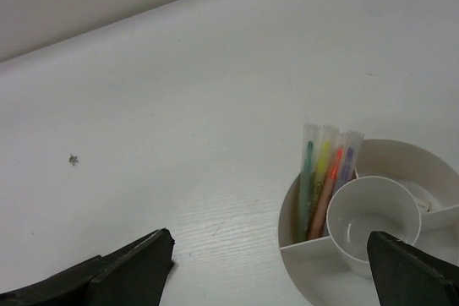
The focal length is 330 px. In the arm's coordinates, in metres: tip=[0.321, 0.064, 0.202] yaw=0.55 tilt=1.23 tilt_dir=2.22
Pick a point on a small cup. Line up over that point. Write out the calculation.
Small cup: at (373, 203)
Going straight down, the gripper lands at: (326, 280)
Gap right in the picture ≈ 0.049 m
Gap up in the picture ≈ 0.058 m
Picture right, in the arm's axes = (cos(yaw), sin(yaw)) = (cos(0.55), sin(0.55)) = (0.853, 0.523)
Picture up, in the arm's axes = (-sin(yaw), cos(yaw)) = (-0.523, 0.853)
Move = gap right × picture right + gap up × picture up = 0.049 × (0.853, 0.523) + 0.058 × (-0.523, 0.853) = (0.011, 0.075) m
New position = tip + move = (0.321, 0.064) + (0.011, 0.075) = (0.332, 0.139) m
Length of the move = √(0.011² + 0.075²) = 0.076 m
Lined up to begin with (within 0.02 m)? 0.076 ≥ 0.02, so no
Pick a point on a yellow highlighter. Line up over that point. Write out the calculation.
Yellow highlighter: at (325, 146)
Going straight down, the gripper lands at: (326, 280)
Gap right in the picture ≈ 0.019 m
Gap up in the picture ≈ 0.090 m
Picture right, in the arm's axes = (cos(yaw), sin(yaw)) = (cos(0.55), sin(0.55)) = (0.853, 0.523)
Picture up, in the arm's axes = (-sin(yaw), cos(yaw)) = (-0.523, 0.853)
Move = gap right × picture right + gap up × picture up = 0.019 × (0.853, 0.523) + 0.090 × (-0.523, 0.853) = (-0.031, 0.087) m
New position = tip + move = (0.321, 0.064) + (-0.031, 0.087) = (0.290, 0.151) m
Length of the move = √((-0.031)² + 0.087²) = 0.092 m
Lined up to begin with (within 0.02 m)? 0.092 ≥ 0.02, so no
